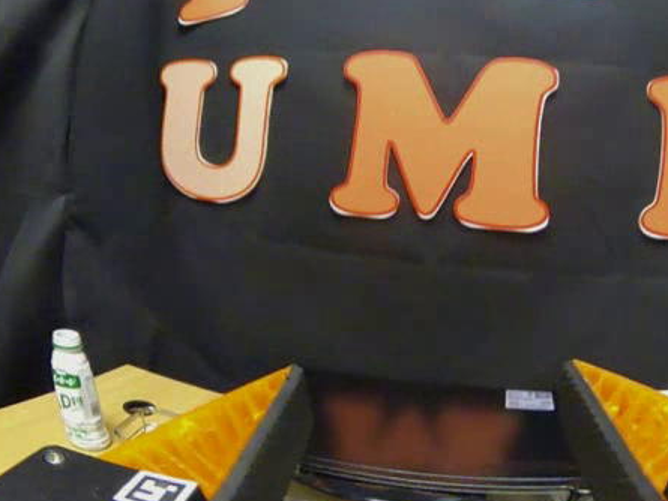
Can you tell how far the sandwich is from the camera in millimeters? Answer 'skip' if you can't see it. skip
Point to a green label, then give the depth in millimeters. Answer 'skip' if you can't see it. <78, 387>, 479 mm
